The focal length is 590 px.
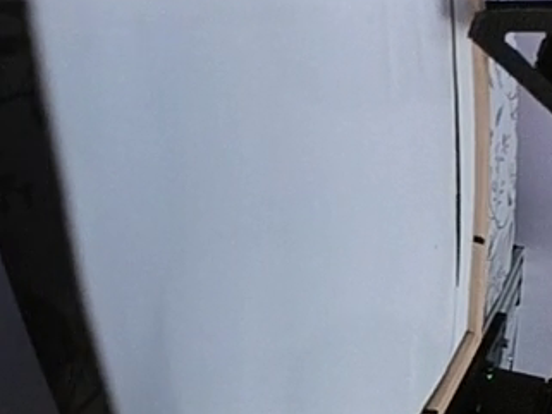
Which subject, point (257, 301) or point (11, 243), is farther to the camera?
point (257, 301)

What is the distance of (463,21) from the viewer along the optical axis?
0.298 m

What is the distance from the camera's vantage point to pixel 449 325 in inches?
13.80

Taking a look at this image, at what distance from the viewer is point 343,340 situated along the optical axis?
0.702 ft

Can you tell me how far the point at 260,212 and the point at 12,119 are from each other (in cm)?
7.5

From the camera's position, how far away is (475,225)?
0.367 m

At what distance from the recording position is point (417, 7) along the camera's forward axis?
244 mm

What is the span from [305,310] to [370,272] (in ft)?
0.164

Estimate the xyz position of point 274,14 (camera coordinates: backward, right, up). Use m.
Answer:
(-0.159, 0.000, 0.054)

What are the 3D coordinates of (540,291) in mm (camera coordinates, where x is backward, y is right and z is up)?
(-652, 318, -99)

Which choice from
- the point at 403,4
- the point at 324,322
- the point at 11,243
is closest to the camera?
the point at 11,243

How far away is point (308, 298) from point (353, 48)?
8.7 centimetres

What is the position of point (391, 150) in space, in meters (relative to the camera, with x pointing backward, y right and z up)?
(-0.233, 0.046, 0.023)

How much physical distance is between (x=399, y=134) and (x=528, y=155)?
41.4 centimetres

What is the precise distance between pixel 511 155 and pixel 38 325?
50.1cm

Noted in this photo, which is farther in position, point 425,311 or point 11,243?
point 425,311

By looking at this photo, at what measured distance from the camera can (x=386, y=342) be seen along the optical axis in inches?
9.95

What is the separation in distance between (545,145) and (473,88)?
30.1 centimetres

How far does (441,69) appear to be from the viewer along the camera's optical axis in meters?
0.273

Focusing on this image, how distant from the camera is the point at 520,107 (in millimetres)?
564

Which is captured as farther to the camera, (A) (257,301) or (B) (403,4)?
(B) (403,4)

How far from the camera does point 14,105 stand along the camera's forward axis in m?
0.104

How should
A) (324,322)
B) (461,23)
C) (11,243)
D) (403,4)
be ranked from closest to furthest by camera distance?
1. (11,243)
2. (324,322)
3. (403,4)
4. (461,23)
